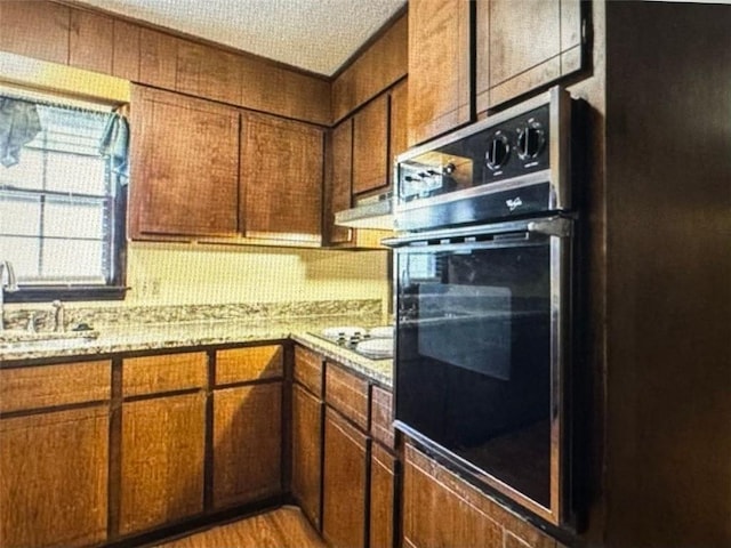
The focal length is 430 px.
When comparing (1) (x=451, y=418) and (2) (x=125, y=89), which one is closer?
(1) (x=451, y=418)

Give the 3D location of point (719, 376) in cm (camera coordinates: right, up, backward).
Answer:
(76, -22, -92)

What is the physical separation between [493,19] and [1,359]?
6.78 ft

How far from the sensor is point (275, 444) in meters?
2.24

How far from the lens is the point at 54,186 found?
2295 mm

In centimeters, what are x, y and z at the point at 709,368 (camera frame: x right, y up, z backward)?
(73, -20, -91)

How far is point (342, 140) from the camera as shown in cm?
261

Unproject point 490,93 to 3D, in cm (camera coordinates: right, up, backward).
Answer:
(31, 44, -105)

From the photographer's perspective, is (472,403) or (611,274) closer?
(611,274)

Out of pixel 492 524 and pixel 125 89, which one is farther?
pixel 125 89

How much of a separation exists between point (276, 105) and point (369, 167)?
73 centimetres

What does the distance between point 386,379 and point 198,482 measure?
126 centimetres

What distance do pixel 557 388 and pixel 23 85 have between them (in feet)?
8.92

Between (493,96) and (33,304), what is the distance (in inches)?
93.5

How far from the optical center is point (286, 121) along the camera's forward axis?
2.59 meters

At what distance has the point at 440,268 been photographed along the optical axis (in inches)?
44.1

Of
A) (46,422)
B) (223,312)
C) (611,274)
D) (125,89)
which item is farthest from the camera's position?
(223,312)

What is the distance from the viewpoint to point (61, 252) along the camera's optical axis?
7.54 ft

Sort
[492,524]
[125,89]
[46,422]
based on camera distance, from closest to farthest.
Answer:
[492,524], [46,422], [125,89]

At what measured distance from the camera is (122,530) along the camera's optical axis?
1.88m

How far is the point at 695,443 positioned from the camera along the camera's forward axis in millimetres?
888

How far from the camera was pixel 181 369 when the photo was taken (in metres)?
2.01

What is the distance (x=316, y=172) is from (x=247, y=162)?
444mm
